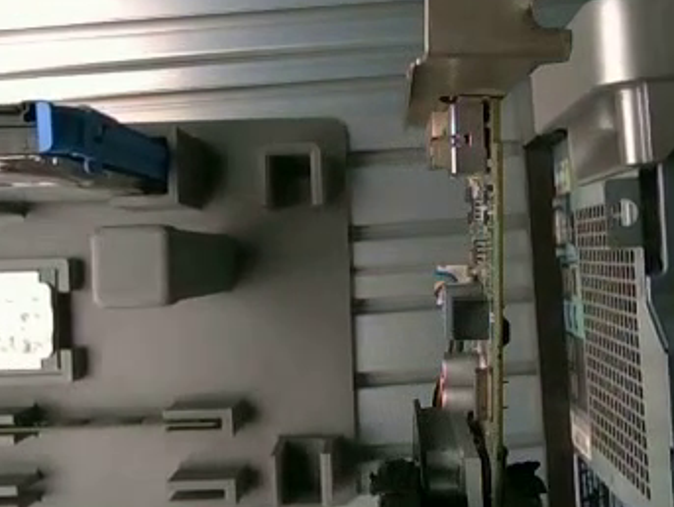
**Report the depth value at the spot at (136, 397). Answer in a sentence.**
The z-distance from the camera to the spot at (136, 397) is 16.7 inches.

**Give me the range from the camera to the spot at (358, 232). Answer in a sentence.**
The distance between the camera and the spot at (358, 232) comes out to 16.5 inches.

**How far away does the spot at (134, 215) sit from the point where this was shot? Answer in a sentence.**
The distance between the lens and the spot at (134, 215) is 16.7 inches.

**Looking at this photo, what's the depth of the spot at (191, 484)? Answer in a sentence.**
Measured from the camera, the spot at (191, 484) is 15.7 inches away.

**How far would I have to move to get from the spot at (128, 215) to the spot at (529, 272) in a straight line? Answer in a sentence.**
In the real scene, the spot at (128, 215) and the spot at (529, 272) are separated by 8.5 inches, point to point.

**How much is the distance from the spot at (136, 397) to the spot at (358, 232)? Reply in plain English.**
Straight-line distance, the spot at (136, 397) to the spot at (358, 232): 5.8 inches.

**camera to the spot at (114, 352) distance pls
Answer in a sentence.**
The spot at (114, 352) sits 16.8 inches from the camera.

